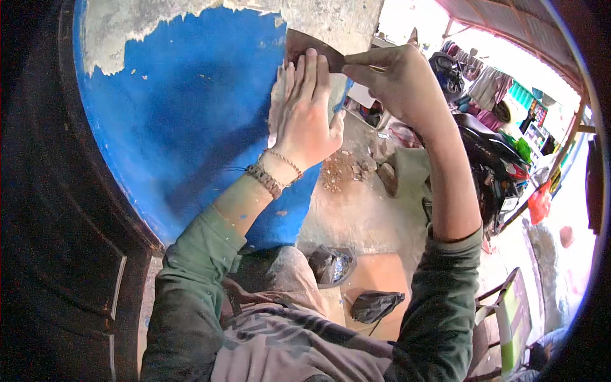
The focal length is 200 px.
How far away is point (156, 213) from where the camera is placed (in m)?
0.535

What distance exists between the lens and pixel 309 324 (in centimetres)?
30.8

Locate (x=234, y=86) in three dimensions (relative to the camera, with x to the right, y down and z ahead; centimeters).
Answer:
(-12.2, -17.9, 31.3)

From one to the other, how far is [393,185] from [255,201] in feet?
4.127

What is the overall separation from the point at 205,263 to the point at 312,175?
13.25 inches

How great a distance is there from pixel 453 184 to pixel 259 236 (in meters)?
0.636

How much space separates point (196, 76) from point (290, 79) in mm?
217

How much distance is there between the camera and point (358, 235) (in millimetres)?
1004

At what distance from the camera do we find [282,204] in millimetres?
553

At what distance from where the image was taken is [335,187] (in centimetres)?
117.7

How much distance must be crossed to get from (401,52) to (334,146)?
0.464 ft

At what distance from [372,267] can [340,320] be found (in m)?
0.332

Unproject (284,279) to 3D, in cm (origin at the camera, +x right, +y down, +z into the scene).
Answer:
(-5.4, 30.2, 57.3)

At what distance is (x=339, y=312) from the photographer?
0.720m

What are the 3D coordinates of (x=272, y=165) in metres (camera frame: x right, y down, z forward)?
(-0.035, -0.023, 0.231)

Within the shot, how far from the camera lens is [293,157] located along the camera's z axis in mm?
236

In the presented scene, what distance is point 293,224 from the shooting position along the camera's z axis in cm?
64.7

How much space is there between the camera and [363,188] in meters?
1.242
